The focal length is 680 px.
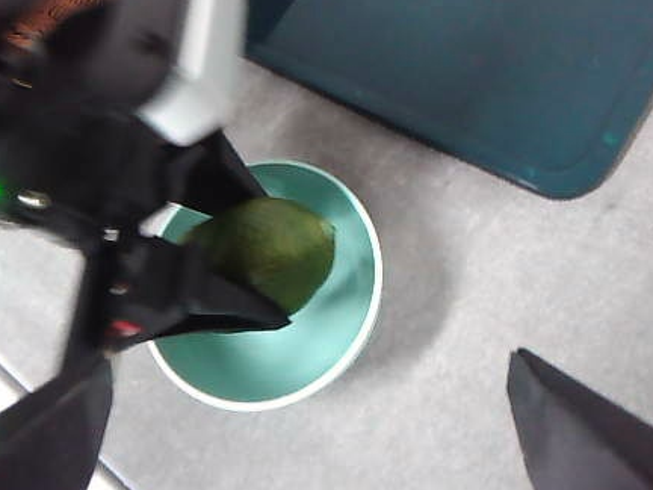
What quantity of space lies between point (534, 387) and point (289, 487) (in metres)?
0.254

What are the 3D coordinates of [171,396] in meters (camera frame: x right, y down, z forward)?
(-0.084, 0.082, 0.371)

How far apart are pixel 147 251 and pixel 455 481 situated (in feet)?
0.608

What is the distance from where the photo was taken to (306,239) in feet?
0.896

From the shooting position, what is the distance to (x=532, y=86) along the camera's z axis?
366 mm

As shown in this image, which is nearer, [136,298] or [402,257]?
[136,298]

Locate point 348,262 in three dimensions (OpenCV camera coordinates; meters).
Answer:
(0.011, 0.009, 0.357)

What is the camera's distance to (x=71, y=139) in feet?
0.656

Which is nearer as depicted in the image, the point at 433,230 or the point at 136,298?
the point at 136,298

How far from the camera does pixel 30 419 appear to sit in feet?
0.315

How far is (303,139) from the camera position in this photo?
39.9 centimetres

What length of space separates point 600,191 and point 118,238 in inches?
9.37

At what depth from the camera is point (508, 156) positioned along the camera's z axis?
1.172 feet

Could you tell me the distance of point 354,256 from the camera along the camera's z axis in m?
0.349

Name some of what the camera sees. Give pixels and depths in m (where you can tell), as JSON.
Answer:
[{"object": "tray", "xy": [478, 15], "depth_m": 0.389}, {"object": "avocado", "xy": [263, 250], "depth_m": 0.262}, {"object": "bowl", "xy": [337, 342]}]

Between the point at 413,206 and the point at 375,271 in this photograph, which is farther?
the point at 413,206

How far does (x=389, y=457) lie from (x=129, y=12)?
241mm

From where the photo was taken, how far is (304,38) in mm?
418
